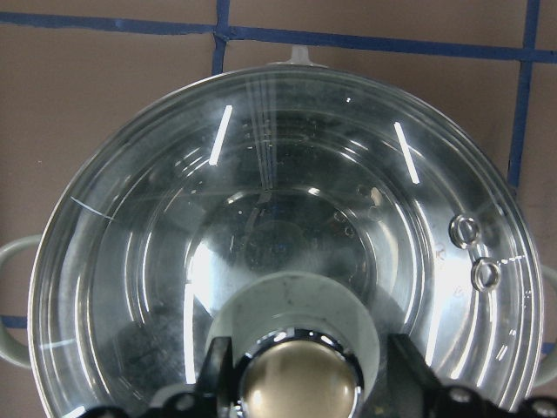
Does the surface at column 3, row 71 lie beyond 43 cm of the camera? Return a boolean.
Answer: false
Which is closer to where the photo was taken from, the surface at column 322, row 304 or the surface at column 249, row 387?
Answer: surface at column 249, row 387
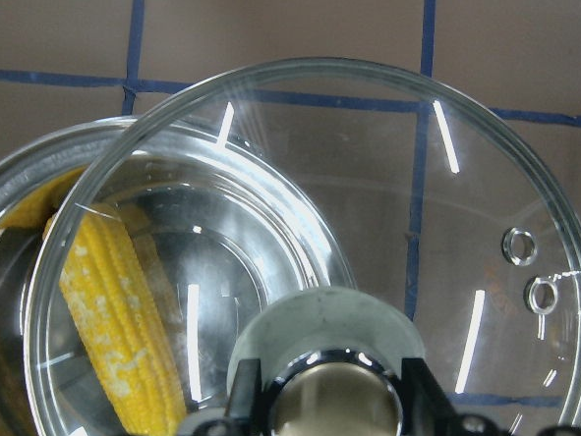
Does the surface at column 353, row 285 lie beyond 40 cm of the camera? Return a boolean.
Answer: false
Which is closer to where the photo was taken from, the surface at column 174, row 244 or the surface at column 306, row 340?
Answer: surface at column 306, row 340
